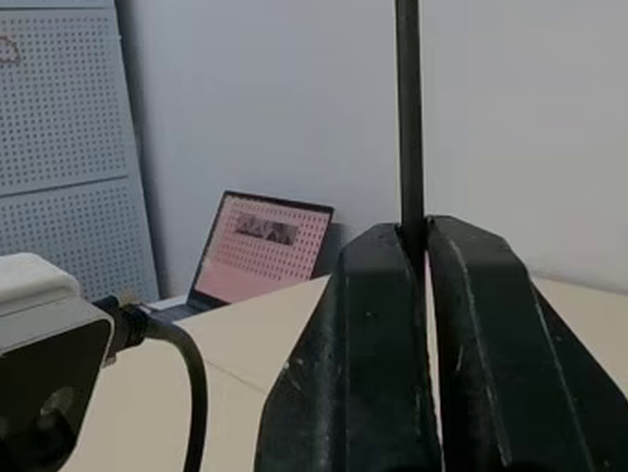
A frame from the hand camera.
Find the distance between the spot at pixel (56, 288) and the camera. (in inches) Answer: Depth: 6.1 inches.
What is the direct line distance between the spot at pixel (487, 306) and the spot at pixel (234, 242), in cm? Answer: roughly 112.9 centimeters
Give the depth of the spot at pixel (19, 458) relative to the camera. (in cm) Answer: Depth: 14.9 centimeters.
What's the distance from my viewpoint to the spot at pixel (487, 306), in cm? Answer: Roughly 7.3 centimeters from the viewpoint.
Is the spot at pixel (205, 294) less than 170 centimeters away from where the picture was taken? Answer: Yes
